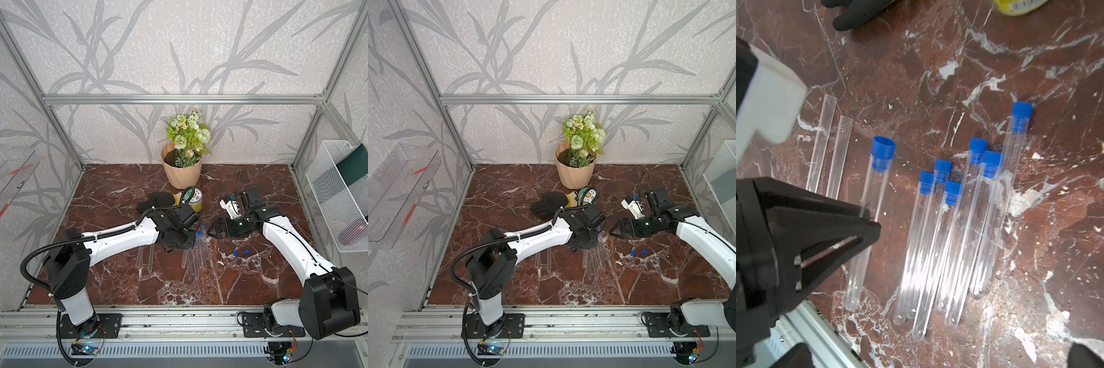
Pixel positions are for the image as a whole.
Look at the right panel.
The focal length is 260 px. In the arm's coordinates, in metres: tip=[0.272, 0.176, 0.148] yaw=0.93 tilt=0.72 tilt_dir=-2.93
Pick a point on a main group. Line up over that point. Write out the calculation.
Main group: pixel (947, 246)
Spot straight below the gripper: (1033, 271)
Error right in the image ≈ -0.078 m
Error up in the image ≈ 0.011 m
Image right, in the arm's axes = (cos(yaw), sin(yaw)) = (cos(0.93), sin(0.93)) = (0.598, 0.802)
Image up, in the arm's axes = (-sin(yaw), cos(yaw)) = (-0.802, 0.598)
Move = error right × image right + error up × image up = -0.078 × (0.598, 0.802) + 0.011 × (-0.802, 0.598) = (-0.055, -0.056) m
Goal = tip + move = (0.272, 0.176) + (-0.055, -0.056) = (0.217, 0.120) m
Distance to move = √((-0.055)² + (-0.056)²) = 0.078 m
Already lined up (within 0.02 m)? 0.078 ≥ 0.02, so no
